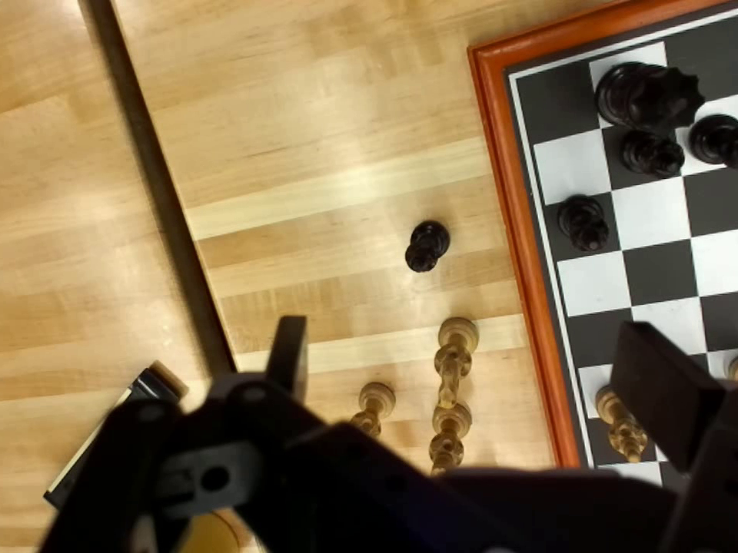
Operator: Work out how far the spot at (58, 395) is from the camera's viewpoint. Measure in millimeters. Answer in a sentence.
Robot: It's 560 millimetres away.
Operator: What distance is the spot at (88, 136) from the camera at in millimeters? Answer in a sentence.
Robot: The depth is 460 millimetres.
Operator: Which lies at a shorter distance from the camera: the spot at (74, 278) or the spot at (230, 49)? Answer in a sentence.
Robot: That's the spot at (230, 49).
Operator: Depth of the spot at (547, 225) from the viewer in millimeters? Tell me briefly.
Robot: Estimated at 374 millimetres.
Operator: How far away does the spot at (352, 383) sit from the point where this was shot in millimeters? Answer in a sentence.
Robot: The depth is 472 millimetres.
